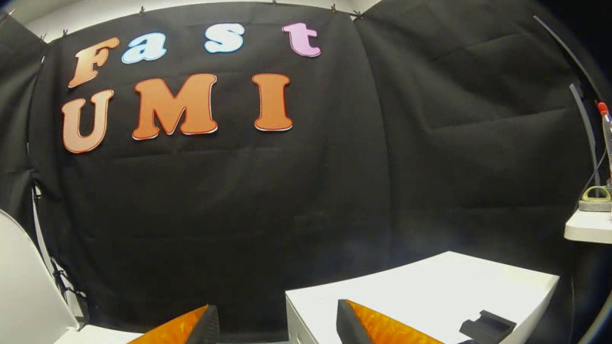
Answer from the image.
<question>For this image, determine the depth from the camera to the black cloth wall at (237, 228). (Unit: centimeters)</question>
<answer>115 cm</answer>
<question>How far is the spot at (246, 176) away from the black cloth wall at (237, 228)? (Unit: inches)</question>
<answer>12 in</answer>
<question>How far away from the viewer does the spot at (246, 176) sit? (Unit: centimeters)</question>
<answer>116 cm</answer>
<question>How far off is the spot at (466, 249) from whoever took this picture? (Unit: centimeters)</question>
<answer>98 cm</answer>
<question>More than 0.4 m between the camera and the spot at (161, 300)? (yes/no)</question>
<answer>Yes</answer>
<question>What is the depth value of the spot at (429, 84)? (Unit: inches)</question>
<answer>44 in</answer>
